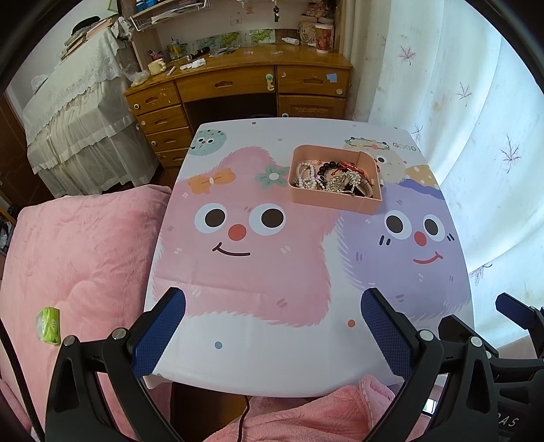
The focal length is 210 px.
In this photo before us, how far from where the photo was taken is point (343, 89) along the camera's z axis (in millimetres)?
779

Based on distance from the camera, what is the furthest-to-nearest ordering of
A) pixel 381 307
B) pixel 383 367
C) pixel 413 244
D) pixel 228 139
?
pixel 228 139 → pixel 413 244 → pixel 383 367 → pixel 381 307

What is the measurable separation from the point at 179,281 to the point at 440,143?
67.9 cm

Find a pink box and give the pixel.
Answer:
(332,204)

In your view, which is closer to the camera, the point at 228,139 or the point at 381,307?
the point at 381,307

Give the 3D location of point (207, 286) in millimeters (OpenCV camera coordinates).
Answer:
(-109, 95, 339)

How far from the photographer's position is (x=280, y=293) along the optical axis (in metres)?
0.326

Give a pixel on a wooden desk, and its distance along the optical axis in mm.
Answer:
(238, 85), 808 mm

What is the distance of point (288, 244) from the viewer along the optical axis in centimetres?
36.6

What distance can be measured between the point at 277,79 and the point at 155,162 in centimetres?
104.0

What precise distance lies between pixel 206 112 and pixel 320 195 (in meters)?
1.124

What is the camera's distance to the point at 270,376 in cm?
26.5

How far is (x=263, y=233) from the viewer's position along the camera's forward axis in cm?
37.9

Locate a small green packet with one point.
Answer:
[49,325]

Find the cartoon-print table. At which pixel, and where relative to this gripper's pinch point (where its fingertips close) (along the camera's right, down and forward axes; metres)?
(265, 360), offset (-0.008, 0.165, 0.147)

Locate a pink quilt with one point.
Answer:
(78,258)

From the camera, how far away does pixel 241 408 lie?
67.4 cm

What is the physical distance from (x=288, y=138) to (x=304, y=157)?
93 millimetres

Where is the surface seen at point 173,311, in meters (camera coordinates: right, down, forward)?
(-0.049, 0.041, 0.092)

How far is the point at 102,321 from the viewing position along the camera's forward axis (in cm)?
42.5

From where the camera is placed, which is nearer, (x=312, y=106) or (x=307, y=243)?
(x=307, y=243)

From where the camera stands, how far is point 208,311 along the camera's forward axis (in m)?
0.318
